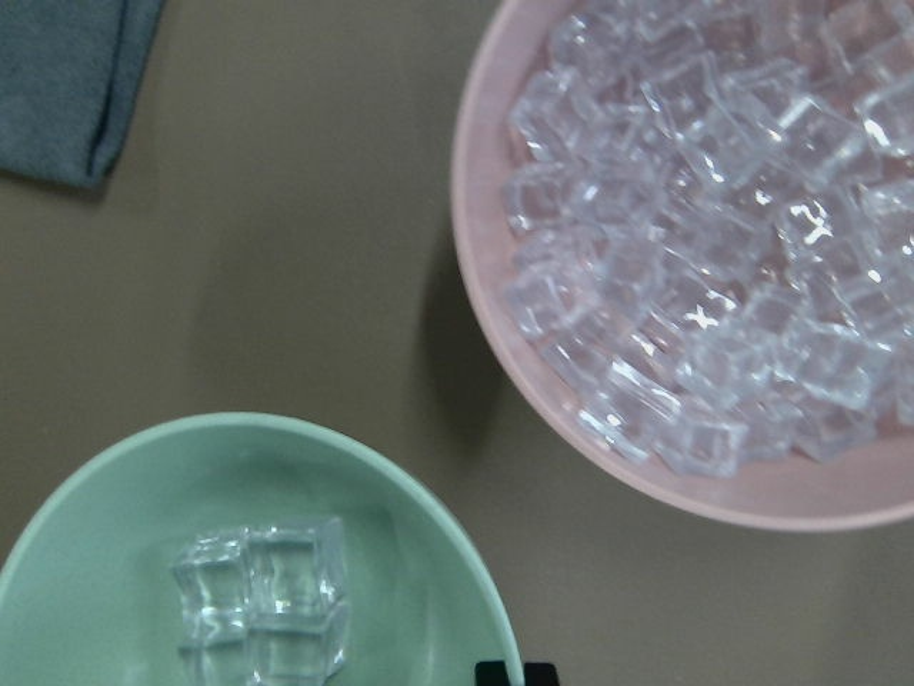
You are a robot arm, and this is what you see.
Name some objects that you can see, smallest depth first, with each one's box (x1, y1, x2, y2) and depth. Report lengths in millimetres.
green bowl: [0, 413, 523, 686]; 175 mm
clear ice cube: [173, 533, 248, 645]; 184 mm
clear ice cube: [248, 603, 348, 686]; 186 mm
clear ice cube: [247, 519, 344, 616]; 187 mm
pink bowl: [451, 0, 914, 532]; 198 mm
clear ice cube: [578, 360, 680, 463]; 209 mm
clear ice cube: [657, 397, 748, 477]; 213 mm
clear ice cube: [795, 397, 878, 462]; 216 mm
clear ice cube: [775, 322, 891, 410]; 219 mm
clear ice cube: [677, 326, 774, 409]; 222 mm
clear ice cube: [504, 262, 597, 339]; 224 mm
clear ice cube: [778, 96, 881, 189]; 225 mm
clear ice cube: [510, 69, 598, 161]; 229 mm
clear ice cube: [641, 53, 718, 137]; 230 mm
clear ice cube: [503, 163, 571, 234]; 235 mm
dark gray cloth: [0, 0, 161, 187]; 284 mm

